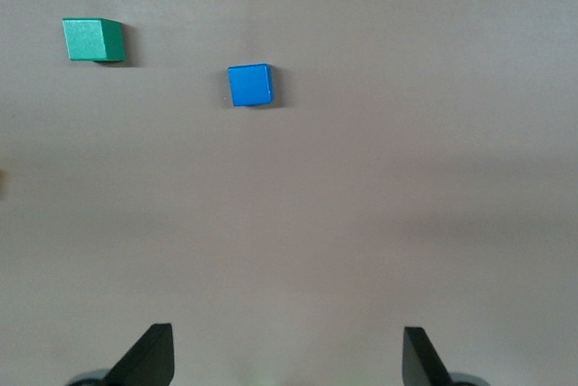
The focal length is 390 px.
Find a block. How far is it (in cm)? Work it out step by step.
Position in the image: (94, 39)
Edges: (94, 18), (94, 60)
Apparent size = 60 − 18 = 42 px
True size ≈ 4.9 cm
Depth = focal length × true size ÷ apparent size = 390 × 4.9 ÷ 42 = 45.5 cm
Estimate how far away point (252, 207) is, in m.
0.60
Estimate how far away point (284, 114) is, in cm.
55.8
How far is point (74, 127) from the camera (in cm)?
56.4
